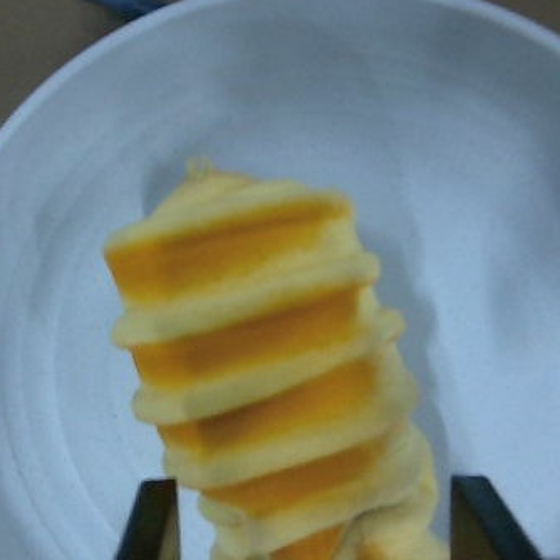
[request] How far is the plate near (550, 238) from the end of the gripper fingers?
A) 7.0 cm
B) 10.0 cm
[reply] B)
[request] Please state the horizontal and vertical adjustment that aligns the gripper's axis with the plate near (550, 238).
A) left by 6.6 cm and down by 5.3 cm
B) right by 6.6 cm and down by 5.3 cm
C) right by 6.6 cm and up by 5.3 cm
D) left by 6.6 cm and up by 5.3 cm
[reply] C)
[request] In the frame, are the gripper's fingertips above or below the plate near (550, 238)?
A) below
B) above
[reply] A)
